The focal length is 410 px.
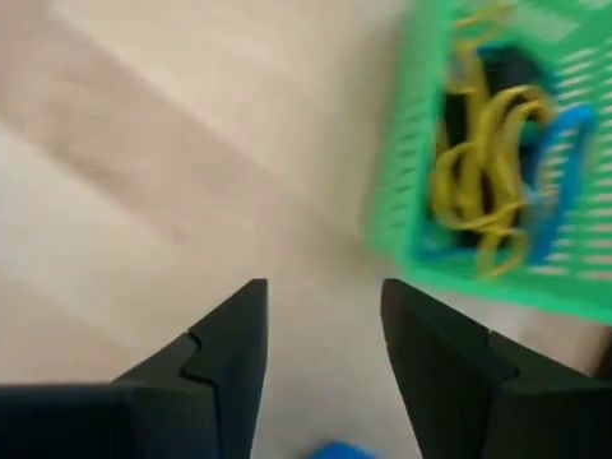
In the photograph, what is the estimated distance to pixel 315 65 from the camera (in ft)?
0.631

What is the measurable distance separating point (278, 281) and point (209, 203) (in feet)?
0.148

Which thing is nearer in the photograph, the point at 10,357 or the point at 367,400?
the point at 10,357

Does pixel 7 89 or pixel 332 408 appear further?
pixel 332 408

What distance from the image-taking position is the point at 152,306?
6.59 inches

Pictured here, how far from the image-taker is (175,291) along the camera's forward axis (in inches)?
6.70

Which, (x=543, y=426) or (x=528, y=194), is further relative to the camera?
(x=528, y=194)

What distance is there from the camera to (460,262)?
0.178 meters

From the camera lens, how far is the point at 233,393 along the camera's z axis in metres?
0.066

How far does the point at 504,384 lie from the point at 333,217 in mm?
135

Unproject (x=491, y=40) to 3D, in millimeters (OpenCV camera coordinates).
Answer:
(91, -93, 206)

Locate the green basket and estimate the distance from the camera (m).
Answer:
[536, 153], 0.189 m

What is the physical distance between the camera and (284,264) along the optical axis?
0.603 ft

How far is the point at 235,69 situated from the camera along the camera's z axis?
182mm

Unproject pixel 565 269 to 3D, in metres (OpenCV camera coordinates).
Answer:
(0.120, 0.019, 0.195)

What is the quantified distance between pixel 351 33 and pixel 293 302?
0.130m

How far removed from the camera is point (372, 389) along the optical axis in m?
0.192

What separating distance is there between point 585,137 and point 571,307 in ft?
0.296
